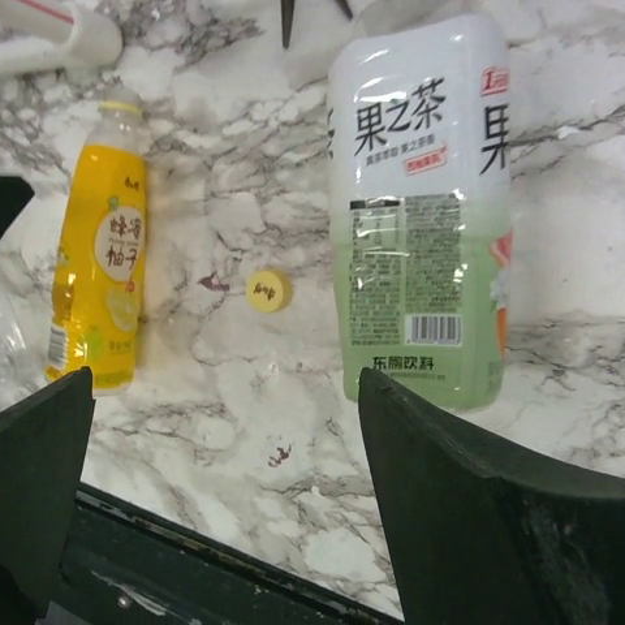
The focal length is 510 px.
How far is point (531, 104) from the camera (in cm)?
26.0
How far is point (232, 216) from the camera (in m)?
0.360
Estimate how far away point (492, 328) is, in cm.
22.2
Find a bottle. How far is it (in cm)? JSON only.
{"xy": [419, 228], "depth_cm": 22.5}
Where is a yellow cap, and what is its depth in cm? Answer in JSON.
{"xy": [267, 289], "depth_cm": 34.2}
